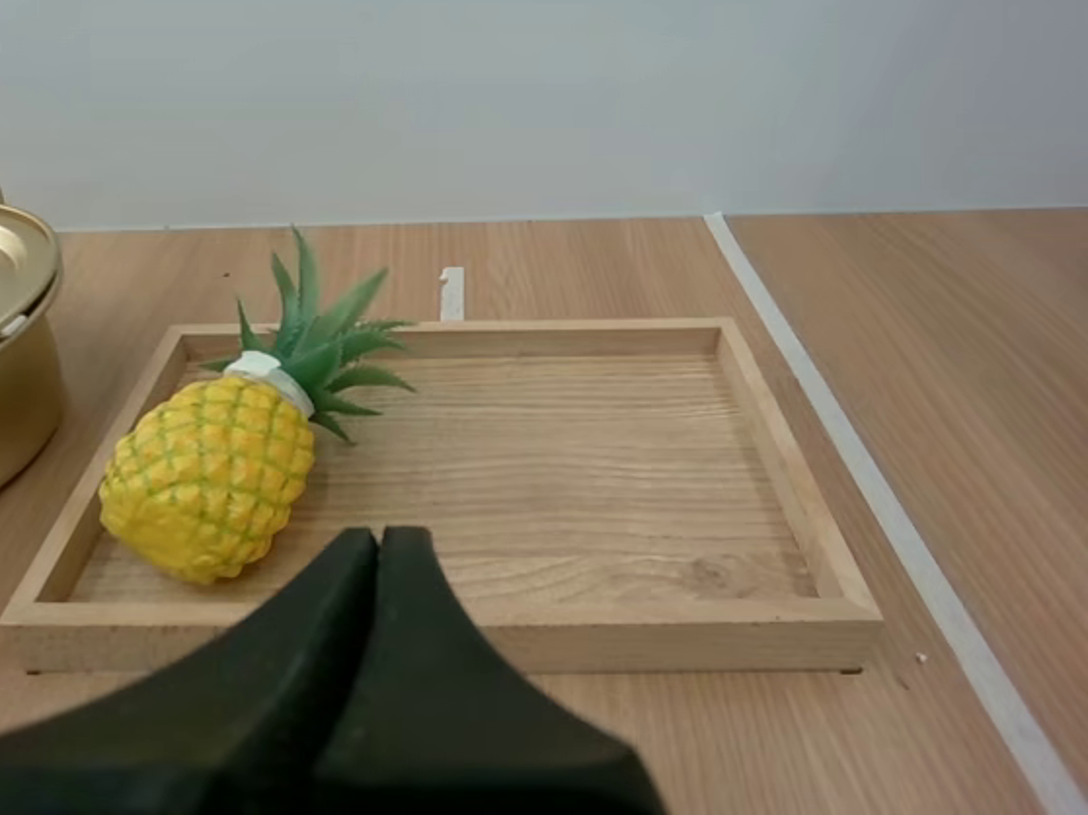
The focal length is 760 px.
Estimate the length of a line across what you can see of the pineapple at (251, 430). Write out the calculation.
Real size ≈ 12.9 cm
Edge pixels: (145, 558), (385, 271)
Size in the image = √((385 - 145)² + (558 - 271)²) = 374 px
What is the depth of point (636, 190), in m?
0.474
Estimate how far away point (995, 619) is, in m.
0.243
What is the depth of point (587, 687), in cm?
22.8
